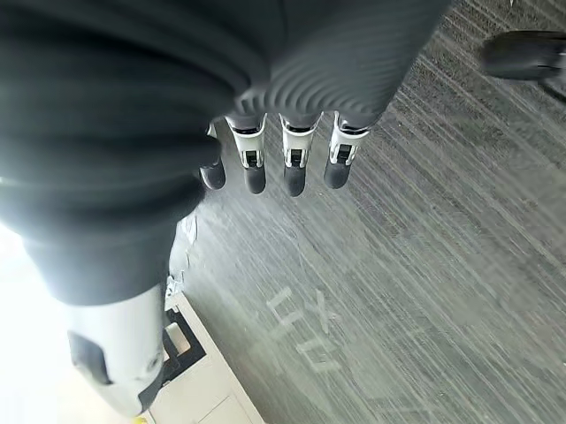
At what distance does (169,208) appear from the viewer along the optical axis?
6.3 cm

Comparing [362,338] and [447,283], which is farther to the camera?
[362,338]

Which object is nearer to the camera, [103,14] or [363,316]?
[103,14]

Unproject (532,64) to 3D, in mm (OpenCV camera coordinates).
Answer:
(446, -277, 461)

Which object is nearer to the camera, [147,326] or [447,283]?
[147,326]

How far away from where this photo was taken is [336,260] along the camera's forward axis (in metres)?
1.042

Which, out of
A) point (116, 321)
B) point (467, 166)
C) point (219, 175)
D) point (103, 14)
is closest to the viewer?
point (103, 14)

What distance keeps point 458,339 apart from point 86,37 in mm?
982

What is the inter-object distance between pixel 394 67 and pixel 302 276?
1203mm

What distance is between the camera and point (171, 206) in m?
0.063

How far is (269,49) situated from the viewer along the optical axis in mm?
65

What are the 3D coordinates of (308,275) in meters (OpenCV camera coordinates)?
(0.174, 0.207, 1.216)

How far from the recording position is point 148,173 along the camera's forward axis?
5.7 cm

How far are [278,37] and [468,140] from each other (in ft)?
2.285

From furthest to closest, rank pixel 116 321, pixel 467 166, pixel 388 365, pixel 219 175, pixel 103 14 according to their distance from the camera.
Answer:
1. pixel 388 365
2. pixel 467 166
3. pixel 219 175
4. pixel 116 321
5. pixel 103 14

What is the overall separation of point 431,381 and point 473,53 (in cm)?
92.1

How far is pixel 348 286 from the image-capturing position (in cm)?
104.2

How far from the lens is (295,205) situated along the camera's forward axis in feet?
3.633

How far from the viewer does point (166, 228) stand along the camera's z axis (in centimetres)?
6.5

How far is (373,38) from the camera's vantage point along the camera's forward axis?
6.9 cm

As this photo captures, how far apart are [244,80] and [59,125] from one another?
0.041 m

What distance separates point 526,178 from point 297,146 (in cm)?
62.5

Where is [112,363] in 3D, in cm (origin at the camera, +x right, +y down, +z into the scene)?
(-3.8, 3.3, 7.0)
